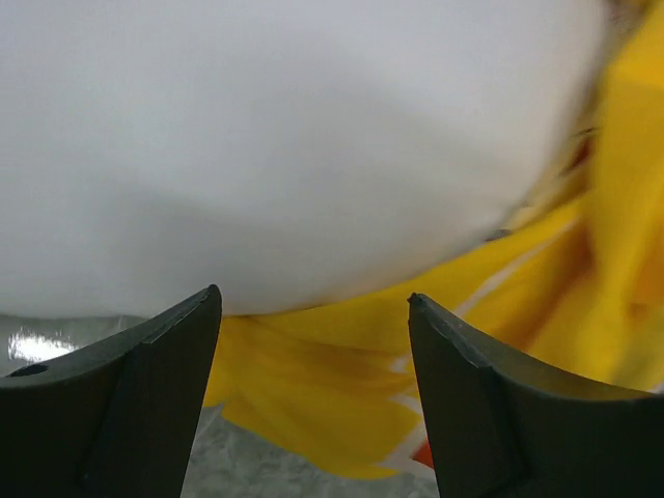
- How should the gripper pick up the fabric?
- Pinch a raised fold or a loose edge gently, then lift slowly so it doesn't snag.
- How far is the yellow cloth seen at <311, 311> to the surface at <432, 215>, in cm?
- 7.2 centimeters
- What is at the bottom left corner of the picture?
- It is one of the gripper's black fingers.
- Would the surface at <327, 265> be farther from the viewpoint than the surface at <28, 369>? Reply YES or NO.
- YES
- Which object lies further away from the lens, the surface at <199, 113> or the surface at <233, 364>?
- the surface at <233, 364>
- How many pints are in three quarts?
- There are six pints in three quarts.
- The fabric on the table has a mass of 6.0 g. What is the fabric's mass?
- The fabric's mass is 6.0 g.
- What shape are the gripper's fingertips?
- They taper to blunt, narrow tips.
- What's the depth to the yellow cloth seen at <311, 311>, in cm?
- 19.2 centimeters
